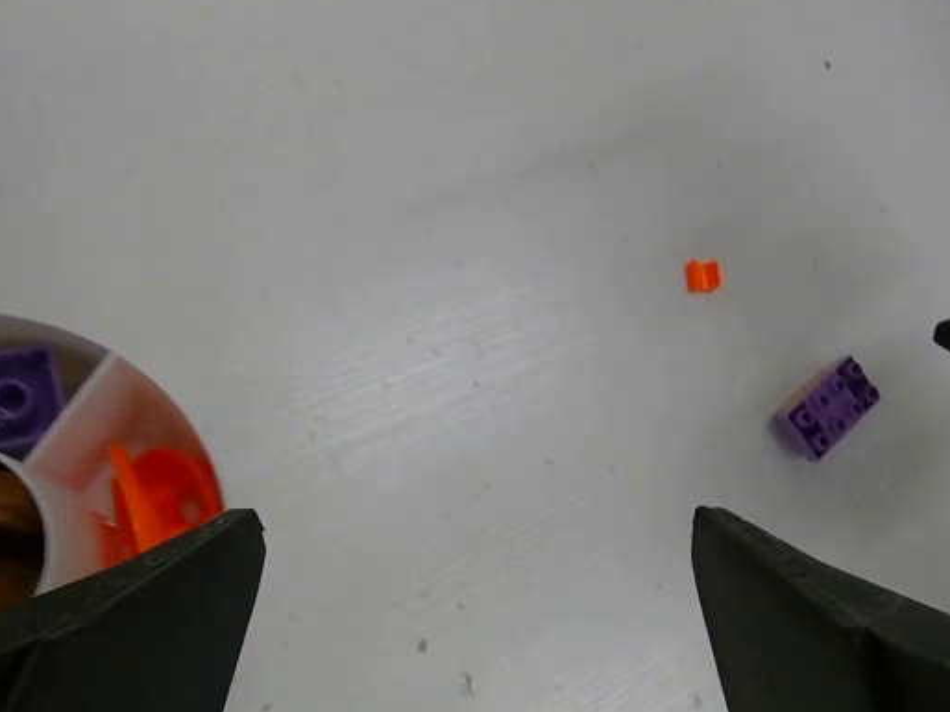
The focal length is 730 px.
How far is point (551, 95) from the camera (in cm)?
40.3
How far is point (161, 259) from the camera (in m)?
0.321
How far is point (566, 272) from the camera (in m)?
0.384
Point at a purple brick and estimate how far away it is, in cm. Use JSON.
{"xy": [834, 402], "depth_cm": 40.1}
